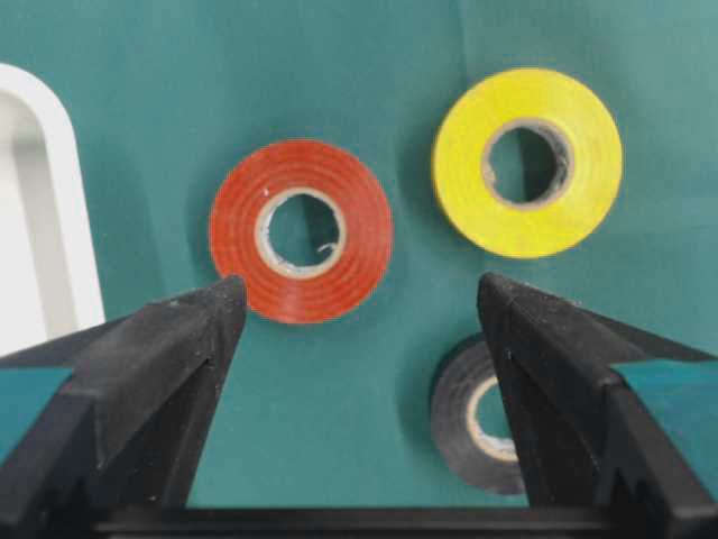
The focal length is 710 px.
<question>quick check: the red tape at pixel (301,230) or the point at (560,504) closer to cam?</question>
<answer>The point at (560,504).</answer>
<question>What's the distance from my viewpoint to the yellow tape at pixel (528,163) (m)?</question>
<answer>0.301 metres.</answer>
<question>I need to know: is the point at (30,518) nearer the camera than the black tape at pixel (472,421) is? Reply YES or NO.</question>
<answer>YES.</answer>
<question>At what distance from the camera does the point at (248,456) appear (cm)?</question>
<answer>31.5 centimetres.</answer>
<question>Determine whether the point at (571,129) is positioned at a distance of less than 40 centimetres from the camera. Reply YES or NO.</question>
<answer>YES.</answer>
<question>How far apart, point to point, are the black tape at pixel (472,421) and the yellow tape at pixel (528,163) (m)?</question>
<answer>0.110 metres.</answer>
